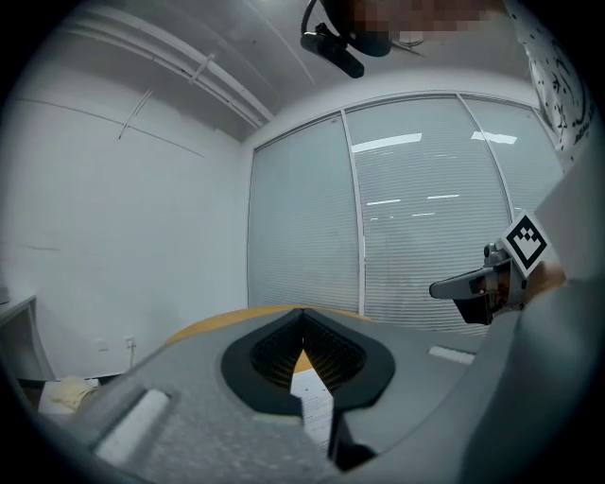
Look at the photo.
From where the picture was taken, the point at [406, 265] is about 76.7 centimeters away.
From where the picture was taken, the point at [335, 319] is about 8.3 centimeters away.
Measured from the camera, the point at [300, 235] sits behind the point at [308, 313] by 105.7 centimeters.
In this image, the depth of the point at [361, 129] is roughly 96.8 centimeters.
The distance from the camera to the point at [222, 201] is 142.5 centimeters.
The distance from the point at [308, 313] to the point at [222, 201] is 166.5 centimeters.
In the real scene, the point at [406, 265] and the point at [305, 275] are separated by 70.8 centimeters, point to point.
